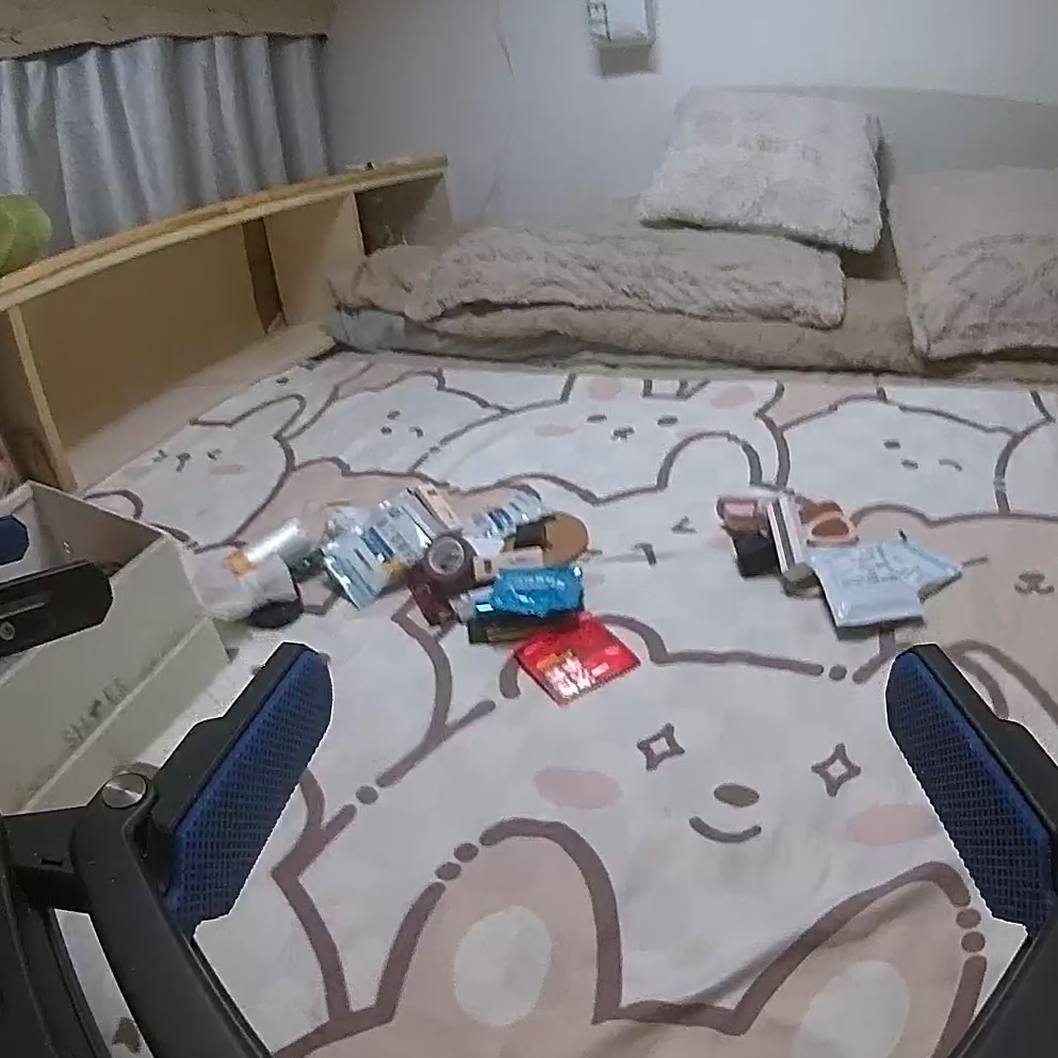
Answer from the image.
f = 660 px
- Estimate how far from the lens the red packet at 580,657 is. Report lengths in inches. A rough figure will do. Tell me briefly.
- In camera coordinates, the red packet at 580,657 has a depth of 17 inches.
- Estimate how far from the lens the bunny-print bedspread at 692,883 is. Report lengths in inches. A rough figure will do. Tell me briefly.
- In camera coordinates, the bunny-print bedspread at 692,883 has a depth of 11 inches.
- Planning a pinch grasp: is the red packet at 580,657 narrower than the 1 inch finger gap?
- no
